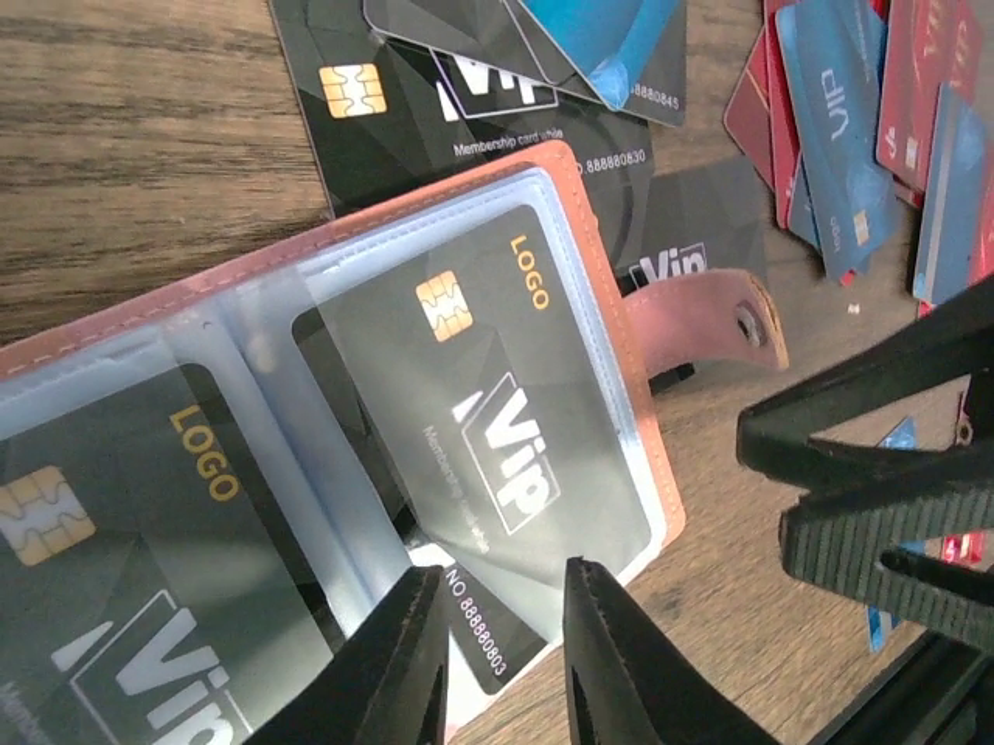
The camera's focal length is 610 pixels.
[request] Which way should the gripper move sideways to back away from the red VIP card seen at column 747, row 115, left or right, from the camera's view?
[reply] left
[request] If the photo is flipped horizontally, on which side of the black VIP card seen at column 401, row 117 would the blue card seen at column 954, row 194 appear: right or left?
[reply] left
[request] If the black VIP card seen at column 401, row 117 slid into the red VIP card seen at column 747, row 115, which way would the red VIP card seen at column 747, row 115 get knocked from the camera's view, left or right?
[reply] right
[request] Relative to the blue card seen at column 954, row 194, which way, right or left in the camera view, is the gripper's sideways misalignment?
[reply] left
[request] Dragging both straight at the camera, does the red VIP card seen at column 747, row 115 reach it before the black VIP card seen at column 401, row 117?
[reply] no
